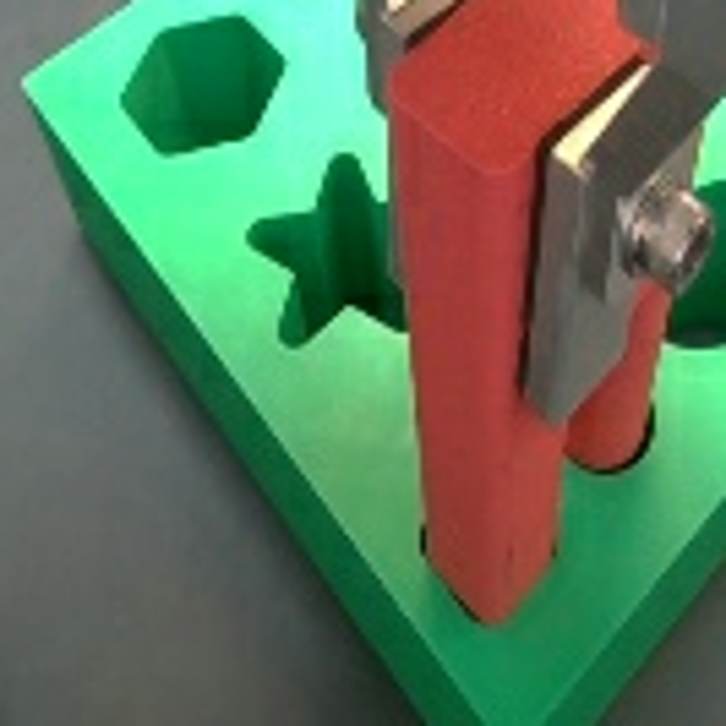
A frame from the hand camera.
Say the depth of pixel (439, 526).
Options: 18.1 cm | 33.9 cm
18.1 cm

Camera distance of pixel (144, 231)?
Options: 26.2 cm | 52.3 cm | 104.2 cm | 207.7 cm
26.2 cm

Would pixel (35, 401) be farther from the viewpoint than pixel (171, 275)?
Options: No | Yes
Yes

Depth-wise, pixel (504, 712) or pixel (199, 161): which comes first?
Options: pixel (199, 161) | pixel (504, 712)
pixel (504, 712)

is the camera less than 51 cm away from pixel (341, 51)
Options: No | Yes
Yes

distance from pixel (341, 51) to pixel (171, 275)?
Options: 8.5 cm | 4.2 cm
8.5 cm

